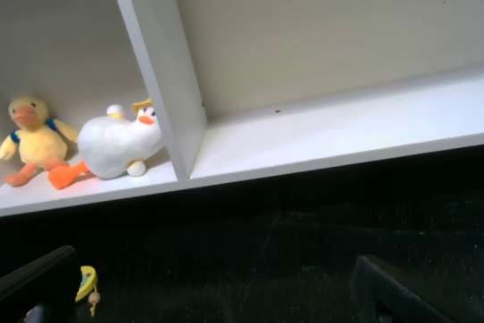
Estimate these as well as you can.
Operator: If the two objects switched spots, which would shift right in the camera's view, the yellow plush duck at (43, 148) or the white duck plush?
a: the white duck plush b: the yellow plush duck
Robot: b
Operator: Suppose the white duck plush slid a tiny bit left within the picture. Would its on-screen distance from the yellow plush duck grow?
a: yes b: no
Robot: b
